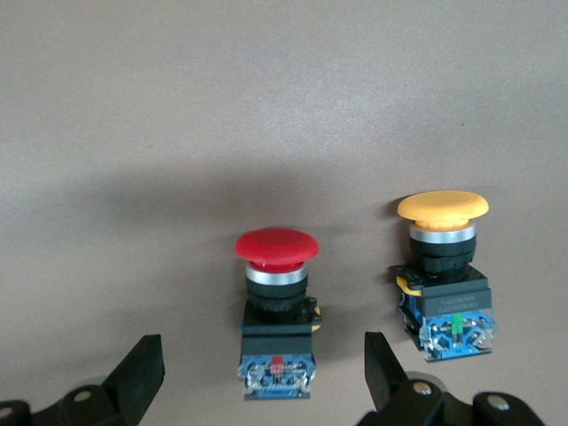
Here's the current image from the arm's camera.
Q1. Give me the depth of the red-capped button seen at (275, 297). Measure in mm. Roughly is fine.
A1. 155

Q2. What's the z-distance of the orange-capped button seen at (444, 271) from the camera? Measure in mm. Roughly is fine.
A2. 155

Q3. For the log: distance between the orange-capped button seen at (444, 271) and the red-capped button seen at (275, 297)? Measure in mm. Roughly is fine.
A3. 77

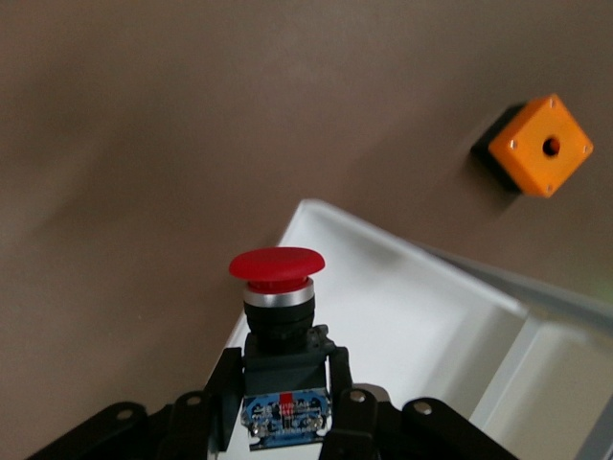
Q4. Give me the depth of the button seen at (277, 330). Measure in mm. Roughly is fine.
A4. 144

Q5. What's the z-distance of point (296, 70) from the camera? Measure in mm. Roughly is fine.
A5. 383

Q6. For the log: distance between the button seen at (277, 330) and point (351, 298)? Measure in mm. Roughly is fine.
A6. 187

